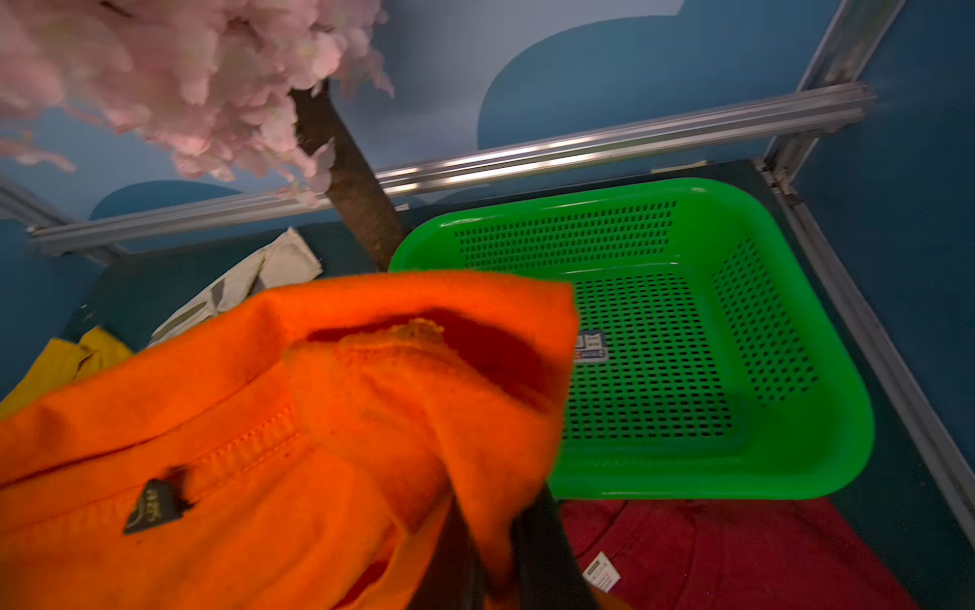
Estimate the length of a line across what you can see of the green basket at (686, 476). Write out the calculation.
True size: about 27.1 cm
Edges: (611, 188), (654, 498)
Size in the image = sqrt((654 - 611)^2 + (498 - 188)^2) = 313 px
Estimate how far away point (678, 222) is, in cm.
37.6
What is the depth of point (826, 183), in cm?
42.4
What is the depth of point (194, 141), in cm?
21.1
